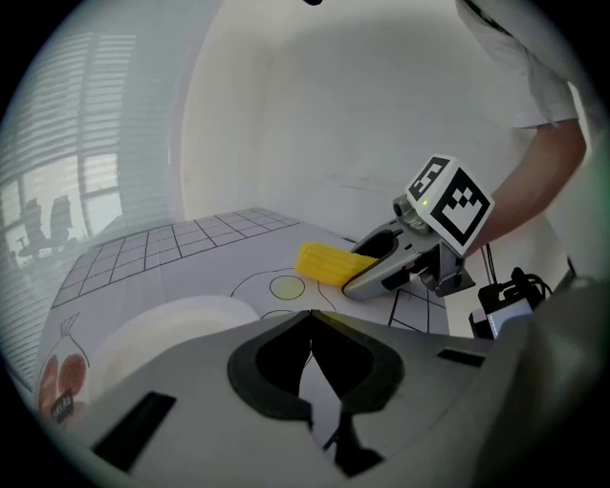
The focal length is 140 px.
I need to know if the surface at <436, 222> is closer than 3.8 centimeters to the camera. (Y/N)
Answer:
N
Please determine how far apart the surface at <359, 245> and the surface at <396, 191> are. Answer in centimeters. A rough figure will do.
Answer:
16 centimeters
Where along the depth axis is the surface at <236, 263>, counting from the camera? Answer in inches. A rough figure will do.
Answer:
8 inches
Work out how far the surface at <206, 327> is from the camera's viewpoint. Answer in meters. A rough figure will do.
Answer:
0.11 meters
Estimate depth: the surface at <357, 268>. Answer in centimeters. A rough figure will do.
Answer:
17 centimeters
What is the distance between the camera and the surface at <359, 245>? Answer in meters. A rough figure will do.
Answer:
0.21 meters
